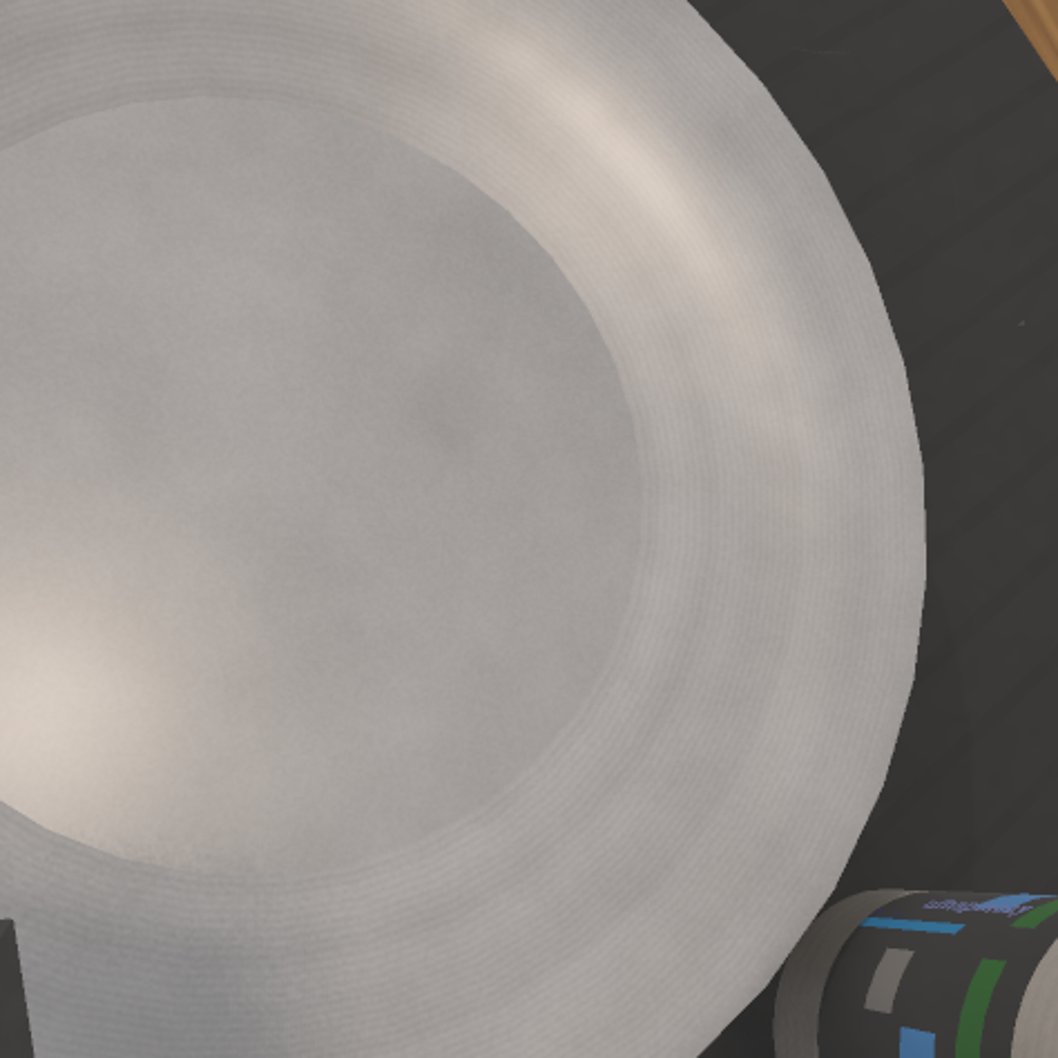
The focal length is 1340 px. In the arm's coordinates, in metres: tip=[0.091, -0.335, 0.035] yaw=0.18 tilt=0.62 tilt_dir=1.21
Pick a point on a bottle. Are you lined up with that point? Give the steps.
Bottle: at (1045, 987)
Spot straight below the gripper: (390, 933)
Gap right in the picture ≈ 0.073 m
Gap up in the picture ≈ -0.006 m
Picture right, in the arm's axes = (cos(yaw), sin(yaw)) = (cos(0.18), sin(0.18)) = (0.984, 0.179)
Picture up, in the arm's axes = (-sin(yaw), cos(yaw)) = (-0.179, 0.984)
Move = gap right · picture right + gap up · picture up = 0.073 · (0.984, 0.179) + (-0.006) · (-0.179, 0.984) = (0.073, 0.007) m
New position = tip + move = (0.091, -0.335) + (0.073, 0.007) = (0.164, -0.328) m
Distance to move = √(0.073² + 0.007²) = 0.073 m
Lined up (within 0.02 m)? 0.073 ≥ 0.02, so no
